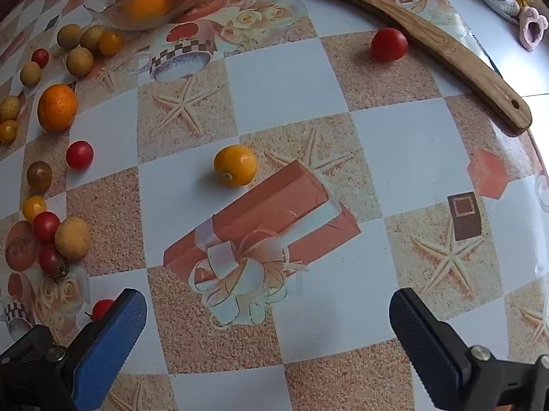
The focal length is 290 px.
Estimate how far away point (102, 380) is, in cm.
6.7
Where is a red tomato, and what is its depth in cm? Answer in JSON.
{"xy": [388, 44], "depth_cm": 14.5}
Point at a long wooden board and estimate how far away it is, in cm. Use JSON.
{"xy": [373, 11], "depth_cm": 16.2}
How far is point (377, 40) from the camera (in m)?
0.148
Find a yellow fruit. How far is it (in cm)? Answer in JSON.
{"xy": [235, 165], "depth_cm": 14.0}
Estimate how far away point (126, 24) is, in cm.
17.1
